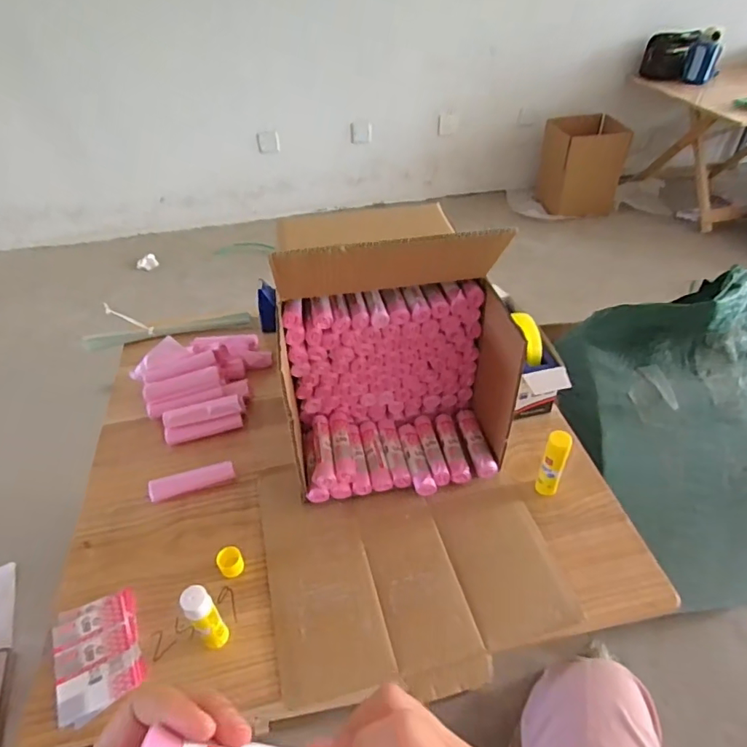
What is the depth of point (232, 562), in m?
0.65
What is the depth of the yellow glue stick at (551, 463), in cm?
70.8
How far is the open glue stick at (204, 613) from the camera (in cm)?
58.0
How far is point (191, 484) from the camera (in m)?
0.76
